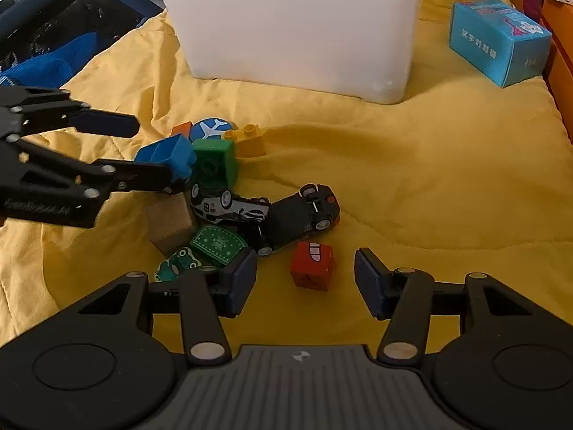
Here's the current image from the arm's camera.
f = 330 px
Would you mind estimating how wide the red cube at x=312, y=264 is? Report lengths in m. Answer in JSON.
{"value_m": 0.024}

please estimate depth for the blue box at x=499, y=43
Report lengths in m. Answer in JSON.
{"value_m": 0.280}

From the camera's point of view, which is nearer: the red cube at x=312, y=264 or the blue brick at x=169, y=153? Answer in JSON.
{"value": "red cube"}

how far the red cube at x=312, y=264 from the blue brick at x=169, y=153
Report lengths in m. Answer in JSON.
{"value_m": 0.118}

